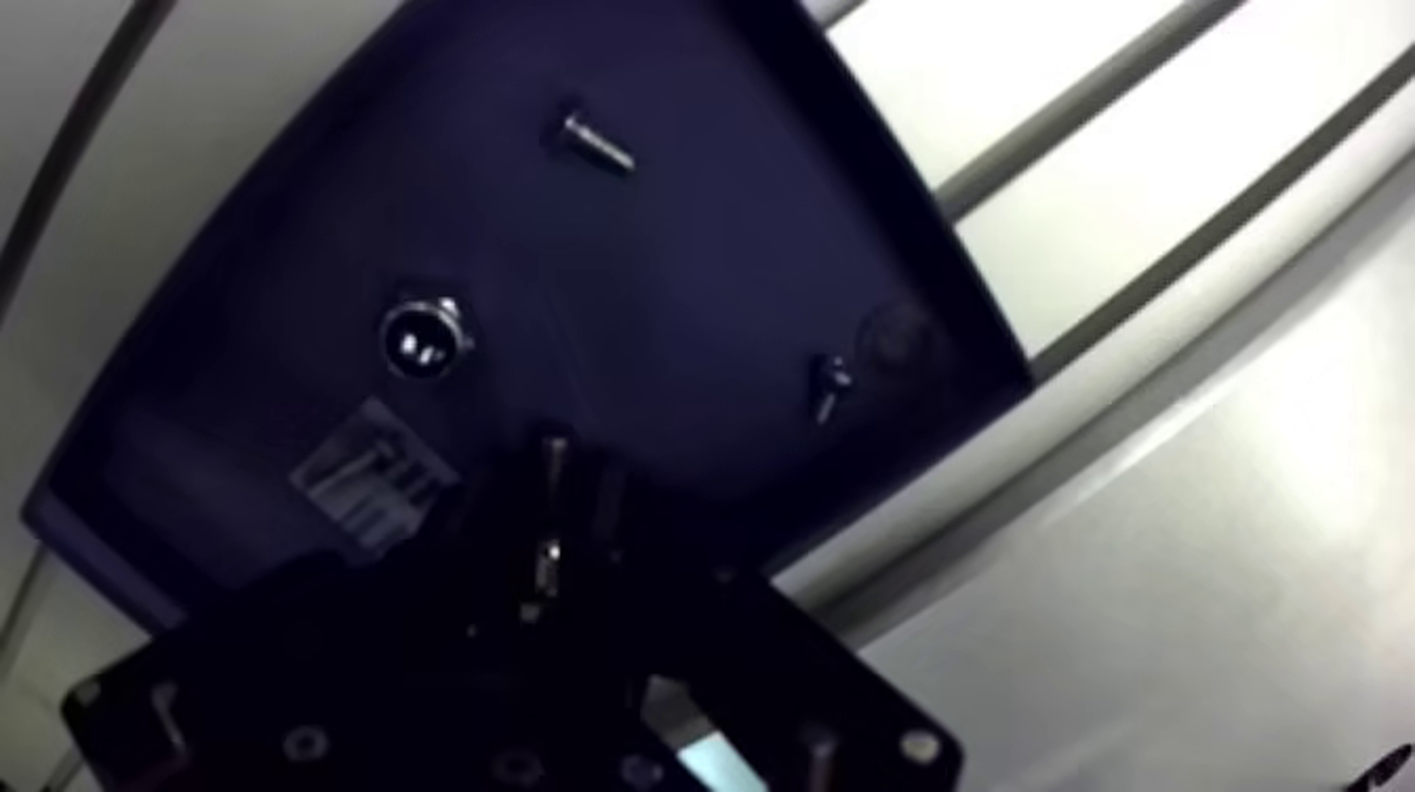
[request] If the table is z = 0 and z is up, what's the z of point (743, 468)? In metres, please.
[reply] Its height is 0.000 m.
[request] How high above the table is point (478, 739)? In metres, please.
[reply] It's 0.095 m up.
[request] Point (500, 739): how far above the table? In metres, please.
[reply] Its height is 0.096 m.
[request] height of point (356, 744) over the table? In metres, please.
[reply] Its height is 0.099 m.
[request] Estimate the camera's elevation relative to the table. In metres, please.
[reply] The camera is at 0.153 m.
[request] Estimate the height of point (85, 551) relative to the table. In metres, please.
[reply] It's 0.029 m up.
